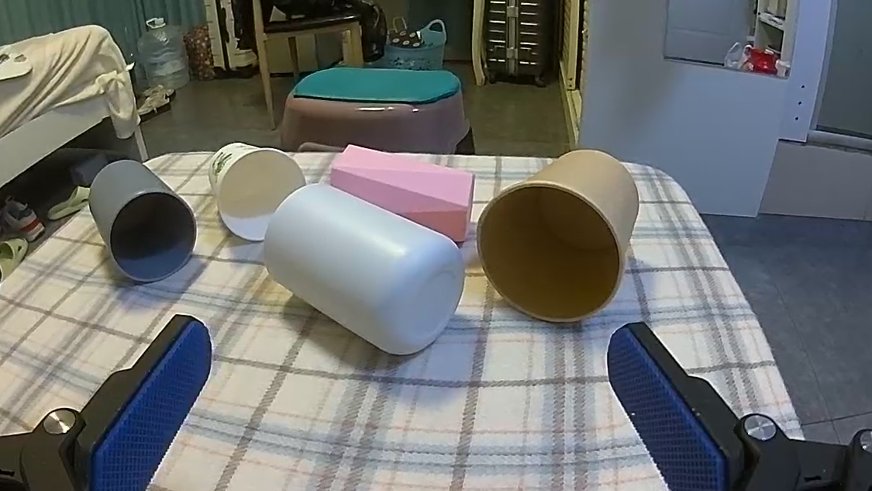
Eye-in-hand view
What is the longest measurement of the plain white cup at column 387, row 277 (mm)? 117 mm
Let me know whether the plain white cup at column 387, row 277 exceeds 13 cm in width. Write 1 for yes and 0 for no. 0
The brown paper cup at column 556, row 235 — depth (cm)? 32 cm
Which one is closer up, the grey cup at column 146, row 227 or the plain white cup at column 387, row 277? the plain white cup
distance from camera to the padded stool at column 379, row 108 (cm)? 77 cm
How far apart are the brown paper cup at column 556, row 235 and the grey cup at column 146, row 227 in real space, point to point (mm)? 330 mm
